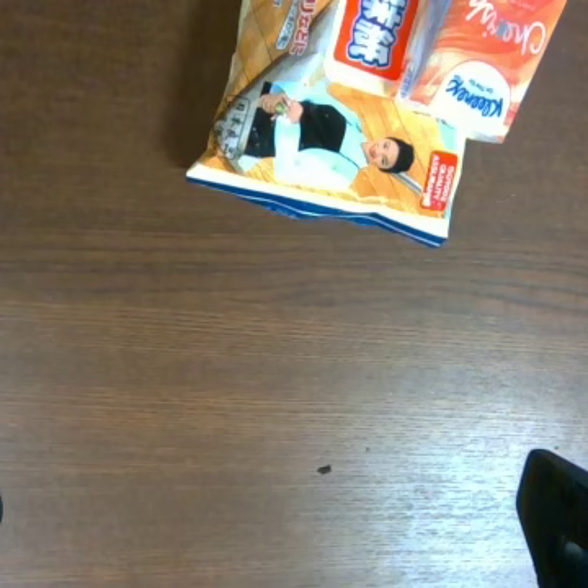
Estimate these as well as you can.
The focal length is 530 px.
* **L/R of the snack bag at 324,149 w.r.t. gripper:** Right
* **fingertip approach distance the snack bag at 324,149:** 16 centimeters
